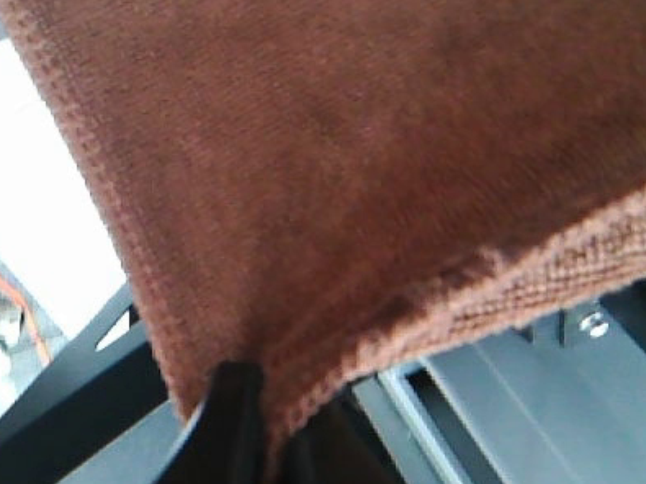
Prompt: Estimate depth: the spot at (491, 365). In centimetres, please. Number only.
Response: 37.7

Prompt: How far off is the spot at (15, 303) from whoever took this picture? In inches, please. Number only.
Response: 47.5

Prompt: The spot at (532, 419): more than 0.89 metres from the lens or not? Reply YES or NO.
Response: NO.

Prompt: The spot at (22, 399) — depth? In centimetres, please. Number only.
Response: 29.5

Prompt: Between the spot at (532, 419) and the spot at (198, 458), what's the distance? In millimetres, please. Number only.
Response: 293

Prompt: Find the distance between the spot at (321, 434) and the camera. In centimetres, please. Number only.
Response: 9.5

